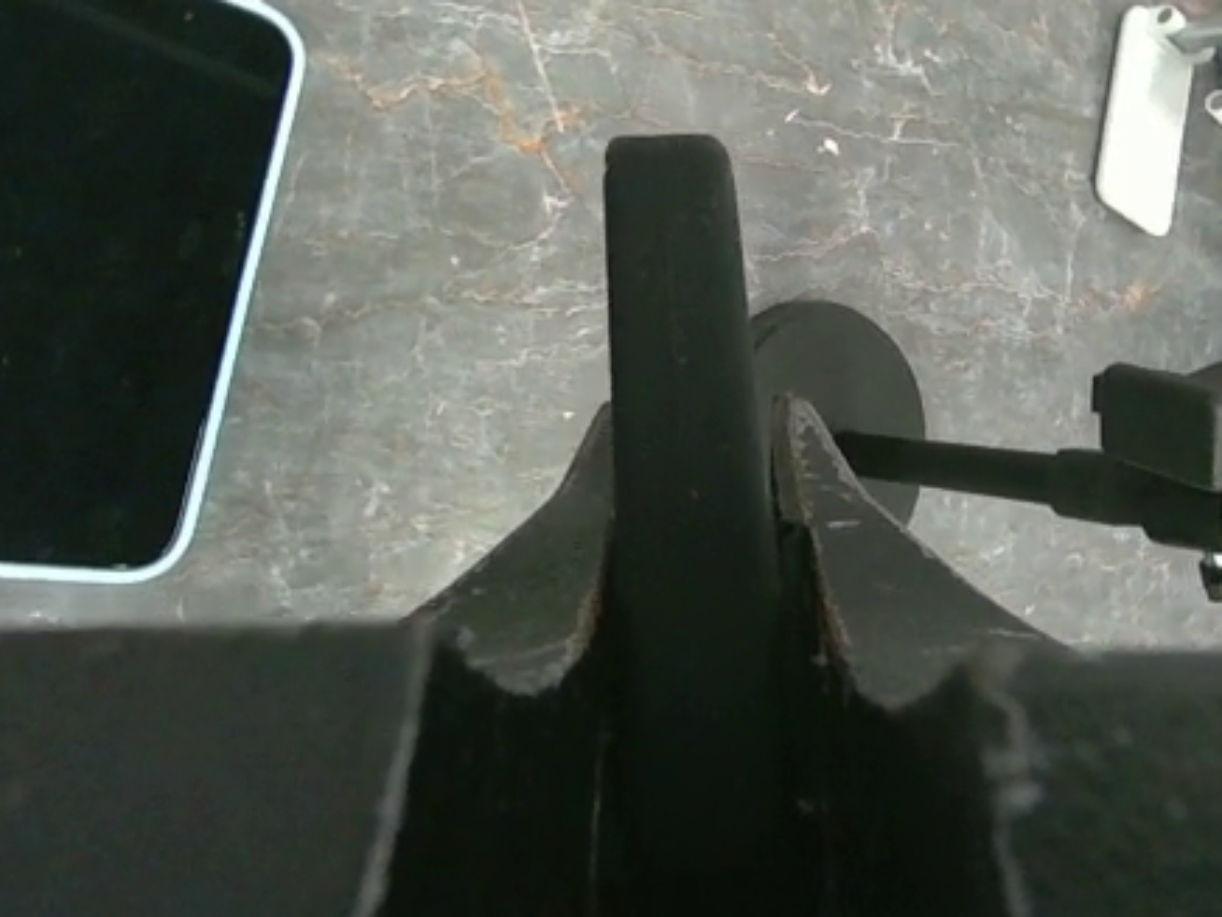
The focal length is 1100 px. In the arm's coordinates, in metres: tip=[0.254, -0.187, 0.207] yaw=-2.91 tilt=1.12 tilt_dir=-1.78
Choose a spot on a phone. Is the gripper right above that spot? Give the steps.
Phone: at (43, 363)
Going straight down, the gripper lands at: (257, 408)
Gap right in the image ≈ -0.052 m
Gap up in the image ≈ 0.012 m
Image right, in the arm's axes = (cos(yaw), sin(yaw)) = (cos(-2.91), sin(-2.91)) = (-0.973, -0.230)
Image up, in the arm's axes = (-sin(yaw), cos(yaw)) = (0.230, -0.973)
Move = gap right * image right + gap up * image up = -0.052 * (-0.973, -0.230) + 0.012 * (0.230, -0.973) = (0.053, 0.000) m
Target = tip + move = (0.254, -0.187) + (0.053, 0.000) = (0.307, -0.187) m
Distance to move = sqrt(0.053^2 + 0.000^2) = 0.053 m
Lined up (within 0.02 m)? 0.053 >= 0.02, so no
